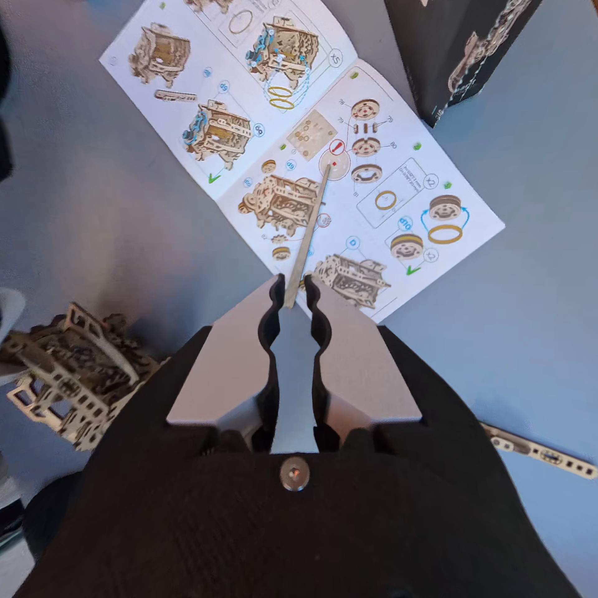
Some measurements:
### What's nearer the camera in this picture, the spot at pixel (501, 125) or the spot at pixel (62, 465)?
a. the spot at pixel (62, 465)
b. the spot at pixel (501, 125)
b.

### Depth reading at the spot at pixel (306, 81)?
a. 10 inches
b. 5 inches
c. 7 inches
c.

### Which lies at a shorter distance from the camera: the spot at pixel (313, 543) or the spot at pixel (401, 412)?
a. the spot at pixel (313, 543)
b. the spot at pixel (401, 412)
a.

